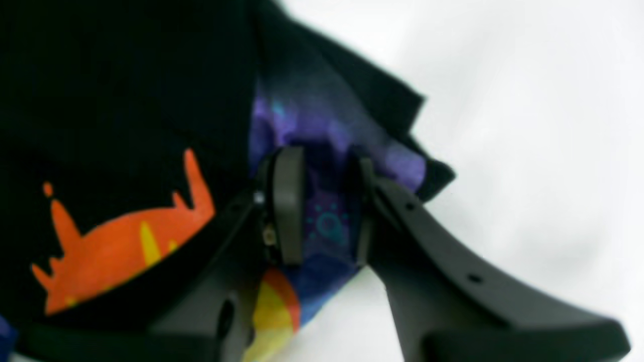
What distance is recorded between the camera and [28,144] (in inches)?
4.51

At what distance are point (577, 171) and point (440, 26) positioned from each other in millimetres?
89

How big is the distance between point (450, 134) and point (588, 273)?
8.2 cm

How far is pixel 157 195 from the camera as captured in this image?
0.114 meters

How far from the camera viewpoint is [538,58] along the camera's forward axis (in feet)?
0.410

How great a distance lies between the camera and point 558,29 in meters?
0.126

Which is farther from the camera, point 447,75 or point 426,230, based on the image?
point 447,75

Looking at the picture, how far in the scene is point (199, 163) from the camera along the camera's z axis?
116 millimetres

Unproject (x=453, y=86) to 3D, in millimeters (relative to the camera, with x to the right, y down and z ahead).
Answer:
(60, -43, 126)

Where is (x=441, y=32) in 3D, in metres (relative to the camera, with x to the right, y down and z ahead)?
(0.056, -0.070, 0.129)

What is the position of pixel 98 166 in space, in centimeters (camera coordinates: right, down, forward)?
(-9.5, -0.6, 11.5)

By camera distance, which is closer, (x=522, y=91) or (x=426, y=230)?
(x=426, y=230)

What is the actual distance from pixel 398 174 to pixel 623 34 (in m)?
0.129

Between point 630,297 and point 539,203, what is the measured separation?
0.178 feet

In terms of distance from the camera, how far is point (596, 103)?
0.122 m

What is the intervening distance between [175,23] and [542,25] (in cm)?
16.7

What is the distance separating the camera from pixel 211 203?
113mm

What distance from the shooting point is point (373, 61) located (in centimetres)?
12.8

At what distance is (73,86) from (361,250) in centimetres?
14.1

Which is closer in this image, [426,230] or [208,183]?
[426,230]

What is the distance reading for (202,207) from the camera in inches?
4.43
